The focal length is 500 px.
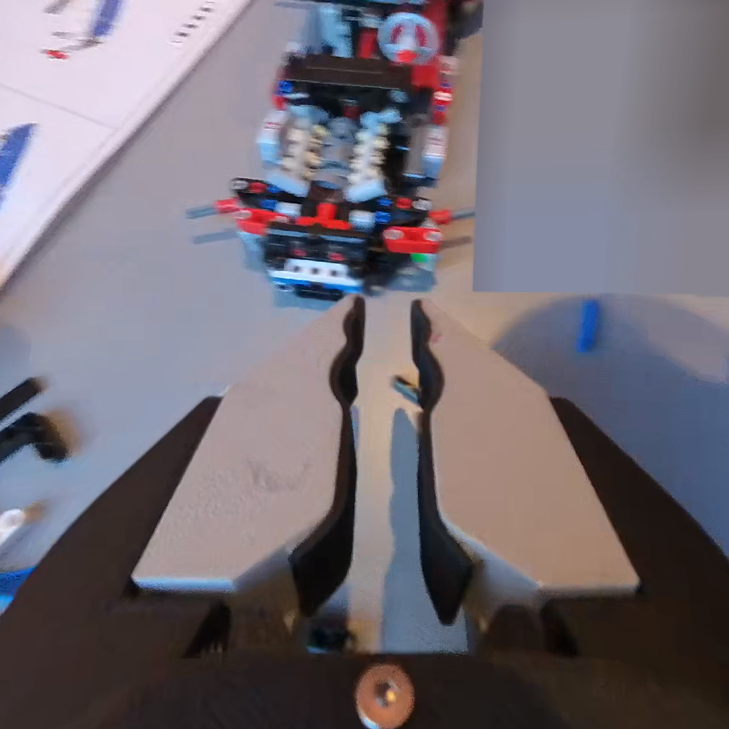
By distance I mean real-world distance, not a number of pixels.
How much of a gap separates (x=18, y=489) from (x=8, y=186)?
148 millimetres

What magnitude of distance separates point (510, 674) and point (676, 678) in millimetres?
20

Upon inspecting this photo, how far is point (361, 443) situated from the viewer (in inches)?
7.91

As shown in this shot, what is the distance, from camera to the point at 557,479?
7.7 centimetres

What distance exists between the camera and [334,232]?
195 mm

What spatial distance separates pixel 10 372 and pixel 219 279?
0.094m

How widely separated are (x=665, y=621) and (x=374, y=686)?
36mm

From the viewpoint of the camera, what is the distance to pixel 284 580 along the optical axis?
69 mm

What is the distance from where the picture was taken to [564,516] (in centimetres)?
7.2

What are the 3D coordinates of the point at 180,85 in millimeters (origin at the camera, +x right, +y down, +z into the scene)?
(-100, -155, 276)

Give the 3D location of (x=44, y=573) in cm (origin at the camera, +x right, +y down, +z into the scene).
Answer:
(-4.1, 2.7, 6.8)

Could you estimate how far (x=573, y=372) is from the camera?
20.6cm

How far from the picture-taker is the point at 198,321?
22.4 cm

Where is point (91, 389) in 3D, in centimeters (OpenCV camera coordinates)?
(-11.3, 1.0, 21.5)

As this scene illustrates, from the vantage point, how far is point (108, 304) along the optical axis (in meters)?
0.230

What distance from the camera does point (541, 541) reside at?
0.069m
